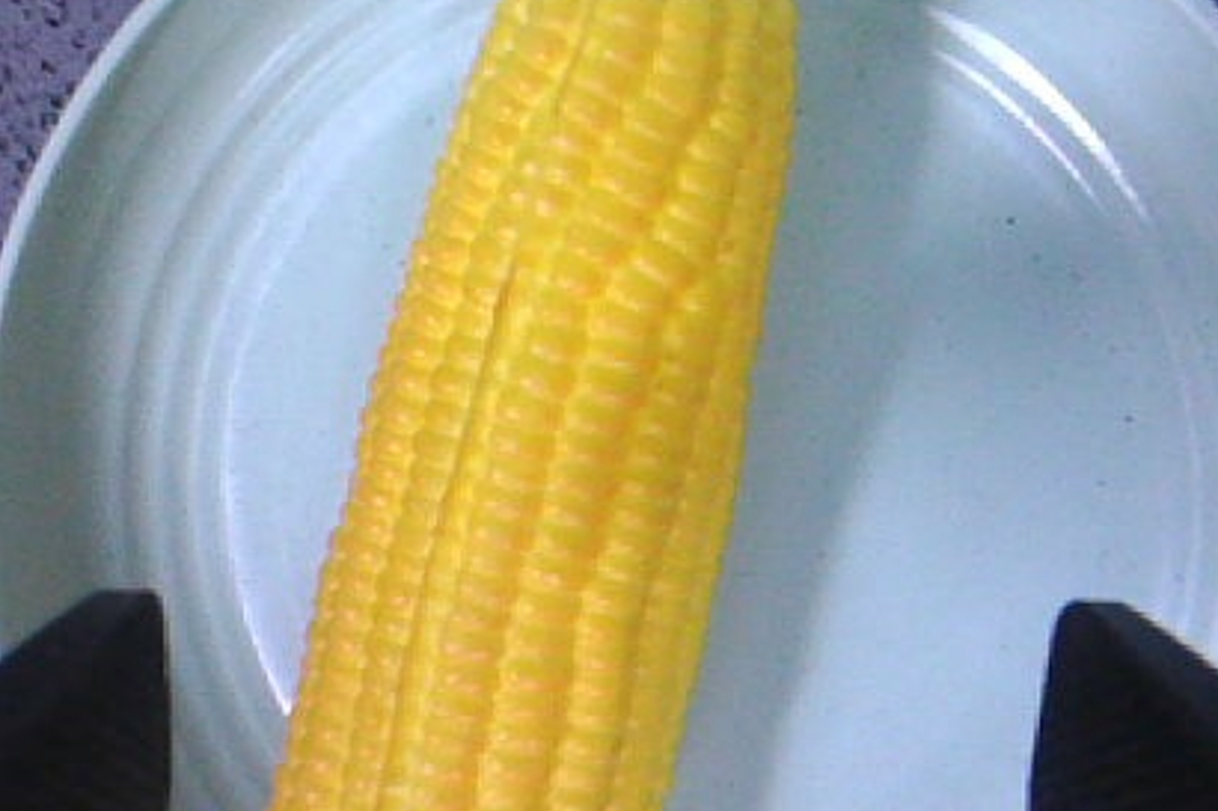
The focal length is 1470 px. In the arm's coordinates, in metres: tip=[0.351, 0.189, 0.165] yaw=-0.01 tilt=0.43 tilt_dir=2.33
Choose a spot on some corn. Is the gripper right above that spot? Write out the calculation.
Corn: at (533, 533)
Spot straight below the gripper: (791, 519)
Error right in the image: about -0.022 m
Error up in the image: about 0.004 m
Image right, in the arm's axes = (cos(yaw), sin(yaw)) = (cos(-0.01), sin(-0.01)) = (1.000, -0.010)
Image up, in the arm's axes = (-sin(yaw), cos(yaw)) = (0.010, 1.000)
Move = error right * image right + error up * image up = -0.022 * (1.000, -0.010) + 0.004 * (0.010, 1.000) = (-0.022, 0.004) m
Goal = tip + move = (0.351, 0.189) + (-0.022, 0.004) = (0.329, 0.193) m
Length of the move = sqrt((-0.022)^2 + 0.004^2) = 0.022 m
Lined up (within 0.02 m)? 0.022 >= 0.02, so no
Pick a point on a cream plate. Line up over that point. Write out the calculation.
Cream plate: at (1085, 354)
Spot straight below the gripper: (791, 519)
Error right in the image: about 0.037 m
Error up in the image: about 0.023 m
Image right, in the arm's axes = (cos(yaw), sin(yaw)) = (cos(-0.01), sin(-0.01)) = (1.000, -0.010)
Image up, in the arm's axes = (-sin(yaw), cos(yaw)) = (0.010, 1.000)
Move = error right * image right + error up * image up = 0.037 * (1.000, -0.010) + 0.023 * (0.010, 1.000) = (0.037, 0.023) m
Goal = tip + move = (0.351, 0.189) + (0.037, 0.023) = (0.388, 0.212) m
Length of the move = sqrt(0.037^2 + 0.023^2) = 0.044 m
Lined up before moving (within 0.02 m)? 0.044 >= 0.02, so no
